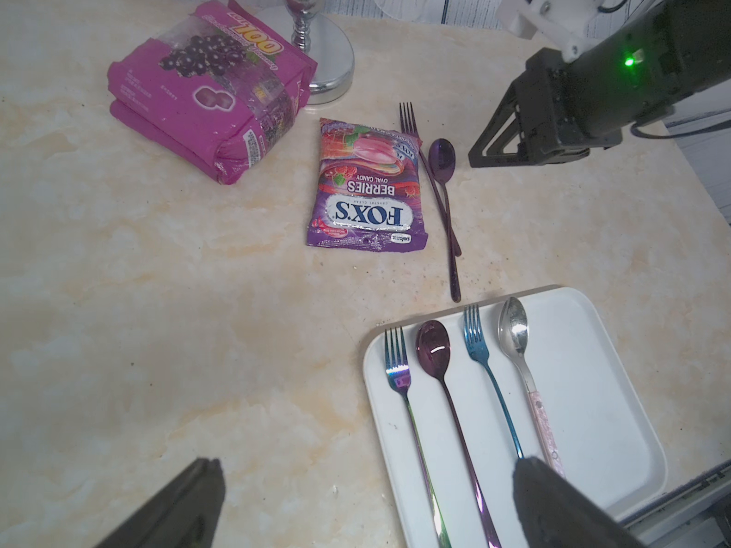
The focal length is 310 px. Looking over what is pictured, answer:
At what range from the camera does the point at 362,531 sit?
24.7 cm

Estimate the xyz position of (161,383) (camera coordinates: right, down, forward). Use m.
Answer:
(-0.168, 0.084, 0.245)

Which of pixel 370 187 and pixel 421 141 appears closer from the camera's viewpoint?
pixel 370 187

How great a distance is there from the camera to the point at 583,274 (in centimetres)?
41.8

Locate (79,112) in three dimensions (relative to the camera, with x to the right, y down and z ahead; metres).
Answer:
(-0.291, -0.153, 0.308)

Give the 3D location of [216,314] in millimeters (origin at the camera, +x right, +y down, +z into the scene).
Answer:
(-136, 35, 275)

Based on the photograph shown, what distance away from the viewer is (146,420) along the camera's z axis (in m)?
0.23

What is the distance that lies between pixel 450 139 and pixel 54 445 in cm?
50.5

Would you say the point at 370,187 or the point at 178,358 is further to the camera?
the point at 370,187

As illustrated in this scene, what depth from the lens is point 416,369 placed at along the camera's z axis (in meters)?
0.31

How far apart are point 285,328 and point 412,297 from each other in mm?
136

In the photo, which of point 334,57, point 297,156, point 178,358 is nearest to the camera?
point 178,358

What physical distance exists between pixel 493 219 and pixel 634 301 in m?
0.22

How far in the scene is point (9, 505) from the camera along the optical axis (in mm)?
196

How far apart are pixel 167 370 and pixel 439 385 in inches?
9.69

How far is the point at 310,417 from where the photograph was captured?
0.27 metres

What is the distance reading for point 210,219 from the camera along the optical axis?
0.999 feet

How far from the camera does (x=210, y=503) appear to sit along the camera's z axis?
8.3 cm

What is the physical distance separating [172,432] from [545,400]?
35.9cm

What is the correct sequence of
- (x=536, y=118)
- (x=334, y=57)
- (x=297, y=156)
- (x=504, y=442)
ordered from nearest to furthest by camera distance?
(x=536, y=118) < (x=504, y=442) < (x=297, y=156) < (x=334, y=57)

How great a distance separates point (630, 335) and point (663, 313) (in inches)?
3.09

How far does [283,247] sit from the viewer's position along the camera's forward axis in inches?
12.40

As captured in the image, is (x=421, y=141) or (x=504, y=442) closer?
(x=504, y=442)
